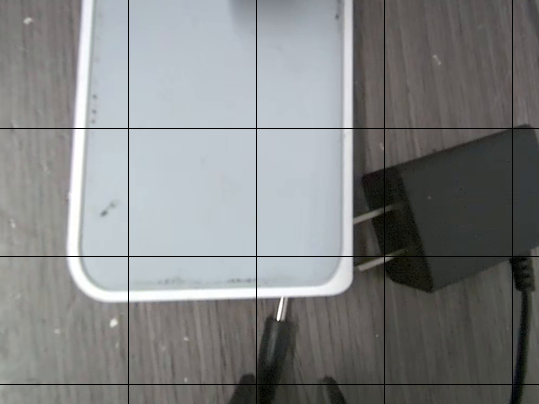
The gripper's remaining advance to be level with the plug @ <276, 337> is 2.0 centimetres.
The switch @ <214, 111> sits 7.1 centimetres from the gripper's fingertips.
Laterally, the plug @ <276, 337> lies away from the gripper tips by 0.3 centimetres to the left.
